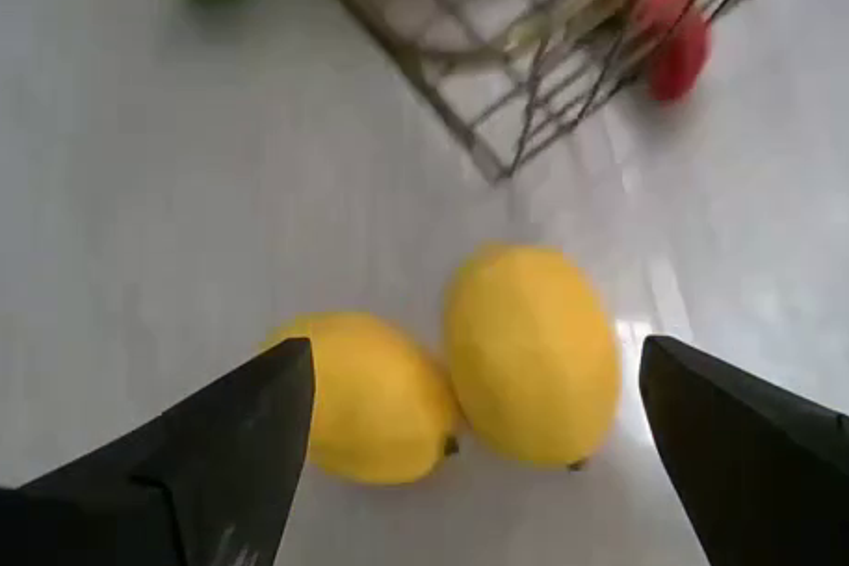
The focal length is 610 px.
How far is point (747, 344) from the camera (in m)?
0.199
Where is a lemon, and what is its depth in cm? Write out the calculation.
Pixel: (528, 333)
Edges: (532, 247), (532, 463)
Span in pixels = 463 − 247 = 216 px
Actual span ≈ 6.0 cm
Distance from the camera = focal length × actual span / span in pixels = 610 × 6.0 / 216 = 16.9 cm
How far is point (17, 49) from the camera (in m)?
0.323
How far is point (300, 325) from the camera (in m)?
0.190
